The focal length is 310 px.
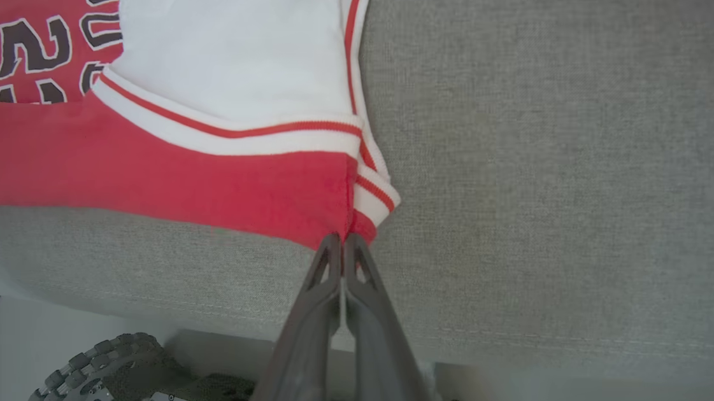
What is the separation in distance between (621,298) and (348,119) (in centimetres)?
15.1

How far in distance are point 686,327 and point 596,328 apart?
39 millimetres

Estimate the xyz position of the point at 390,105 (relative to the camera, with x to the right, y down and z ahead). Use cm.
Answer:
(1.6, -4.5, 14.9)

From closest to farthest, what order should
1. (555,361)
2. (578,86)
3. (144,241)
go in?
(578,86) → (555,361) → (144,241)

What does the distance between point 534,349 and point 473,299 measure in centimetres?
4.0

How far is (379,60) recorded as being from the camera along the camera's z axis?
0.151m

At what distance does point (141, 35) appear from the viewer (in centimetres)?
16.7

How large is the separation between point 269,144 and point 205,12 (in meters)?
0.079

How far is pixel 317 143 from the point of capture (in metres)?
0.142

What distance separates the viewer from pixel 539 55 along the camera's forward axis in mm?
137

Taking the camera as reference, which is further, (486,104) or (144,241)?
(144,241)

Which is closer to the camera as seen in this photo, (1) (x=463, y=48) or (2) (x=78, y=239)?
(1) (x=463, y=48)

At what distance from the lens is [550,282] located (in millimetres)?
147

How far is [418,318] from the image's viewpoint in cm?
16.2

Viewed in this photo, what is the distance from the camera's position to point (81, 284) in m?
0.198

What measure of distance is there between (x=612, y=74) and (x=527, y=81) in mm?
34

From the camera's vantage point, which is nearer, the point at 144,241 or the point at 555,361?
the point at 555,361

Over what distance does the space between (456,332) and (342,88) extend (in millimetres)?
135

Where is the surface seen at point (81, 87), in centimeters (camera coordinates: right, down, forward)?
(-15.7, -6.5, 17.2)

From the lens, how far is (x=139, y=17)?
0.167m

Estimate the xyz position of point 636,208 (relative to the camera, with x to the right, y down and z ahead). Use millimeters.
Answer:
(120, 3, 132)

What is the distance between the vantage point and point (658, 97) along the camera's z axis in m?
0.127

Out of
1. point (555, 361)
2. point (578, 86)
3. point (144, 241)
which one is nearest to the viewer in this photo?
point (578, 86)
